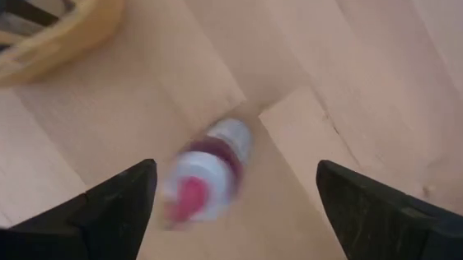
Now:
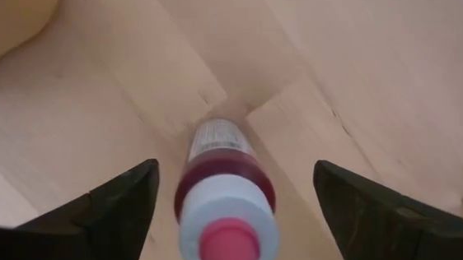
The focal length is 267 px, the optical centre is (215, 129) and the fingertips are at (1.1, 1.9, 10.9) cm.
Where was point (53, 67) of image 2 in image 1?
[112, 68]
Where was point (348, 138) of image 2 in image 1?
[337, 135]
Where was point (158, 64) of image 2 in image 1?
[193, 70]
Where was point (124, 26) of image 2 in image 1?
[170, 40]
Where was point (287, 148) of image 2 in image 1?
[289, 141]
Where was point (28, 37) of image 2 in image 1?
[98, 44]
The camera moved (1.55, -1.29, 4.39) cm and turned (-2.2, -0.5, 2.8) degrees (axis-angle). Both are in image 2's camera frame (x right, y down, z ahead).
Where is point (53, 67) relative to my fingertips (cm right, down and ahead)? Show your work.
Match in image 1: (112, 68)
Lens distortion: small
With the camera's turn undone = (112, 68) rotated by (2.2, 0.5, -2.8) degrees = (111, 62)
Parallax in x = 111 − 53 = 58 px
Pixels from centre = 111 − 215 = -104 px
Depth = (focal length × move right − pixels from centre × move ahead) / parallax = (267 × 1.55 − (-104) × 4.39) / 58 = (413.85 − (-456.56)) / 58 = 870.41 / 58 = 15.0 cm
Right of the camera = (x − centre x) × depth / focal length = (53 − 215) × 15.0 / 267 = -9.1 cm
Down from the camera = (y − centre y) × depth / focal length = (67 − 129) × 15.0 / 267 = -3.5 cm
From the fingertips = (right, down, depth) − fingertips = (-9.1, -3.5, 15.0) − (1.1, 1.9, 10.9) = (-10.2, -5.4, 4.1) cm
Between the fingers? no
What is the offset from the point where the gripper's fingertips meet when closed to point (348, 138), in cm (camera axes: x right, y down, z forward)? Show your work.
Match in image 1: (337, 135)
Lens distortion: small
With the camera's turn undone = (337, 135) rotated by (2.2, 0.5, -2.8) degrees = (340, 119)
Parallax in y = 119 − 138 = -19 px
Pixels from centre = 119 − 129 = -10 px
Depth = (focal length × move down − pixels from centre × move ahead) / parallax = (267 × (-1.29) − (-10) × 4.39) / (-19) = (-344.43 − (-43.9)) / (-19) = -300.53 / (-19) = 15.8 cm
Right of the camera = (x − centre x) × depth / focal length = (348 − 215) × 15.8 / 267 = 7.9 cm
Down from the camera = (y − centre y) × depth / focal length = (138 − 129) × 15.8 / 267 = 0.5 cm
From the fingertips = (right, down, depth) − fingertips = (7.9, 0.5, 15.8) − (1.1, 1.9, 10.9) = (6.8, -1.4, 4.9) cm
Between the fingers? no
